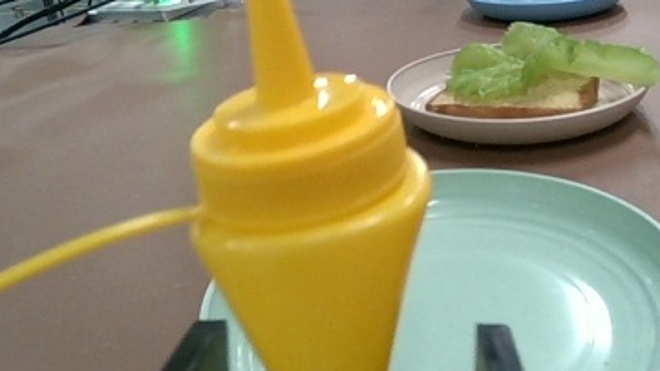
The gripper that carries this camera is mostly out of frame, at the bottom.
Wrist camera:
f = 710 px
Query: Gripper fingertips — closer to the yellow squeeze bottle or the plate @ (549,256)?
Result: The yellow squeeze bottle.
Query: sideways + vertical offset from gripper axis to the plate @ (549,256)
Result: Right: 0.082 m, down: 0.033 m.
